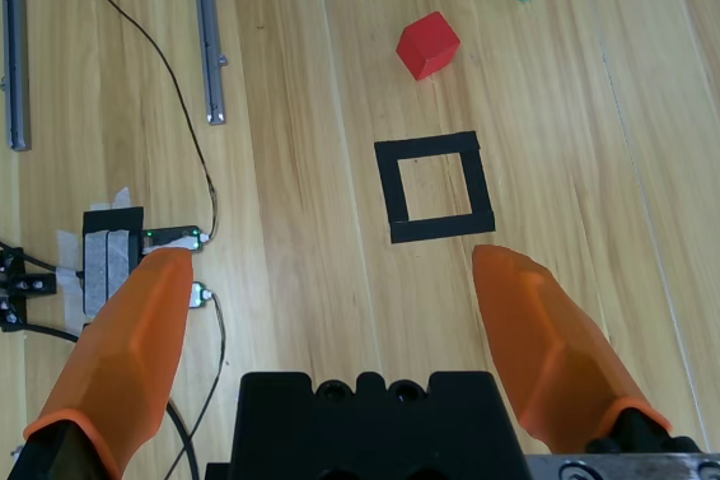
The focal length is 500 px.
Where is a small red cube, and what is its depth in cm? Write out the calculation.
Position in the image: (429, 43)
Opposite edges: (404, 61), (451, 28)
Apparent span = sqrt((451 - 404)^2 + (61 - 28)^2) = 57 px
Real span ≈ 5.2 cm
Distance from the camera = focal length * real span / apparent span = 500 * 5.2 / 57 = 45.6 cm
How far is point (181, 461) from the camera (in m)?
0.430
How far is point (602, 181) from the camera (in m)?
0.491
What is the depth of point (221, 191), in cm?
47.5
